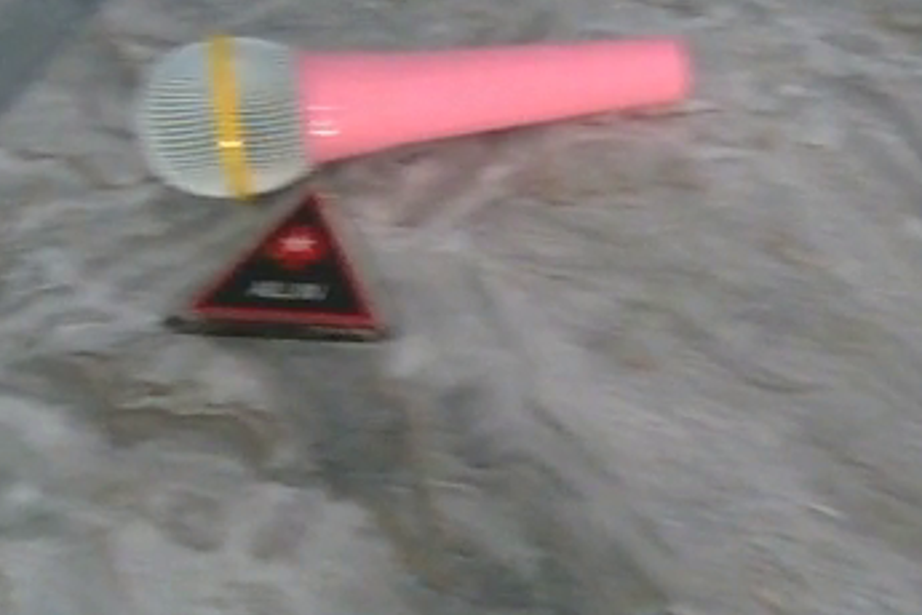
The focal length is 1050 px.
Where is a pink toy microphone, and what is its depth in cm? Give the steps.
Location: (239, 116)
Edge pixels: (137, 117), (583, 117)
Apparent span = 583 - 137 = 446 px
Actual span ≈ 14.4 cm
Distance = focal length · actual span / apparent span = 1050 · 14.4 / 446 = 33.9 cm
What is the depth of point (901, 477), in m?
0.285
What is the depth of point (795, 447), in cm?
29.1
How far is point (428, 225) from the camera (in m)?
0.342
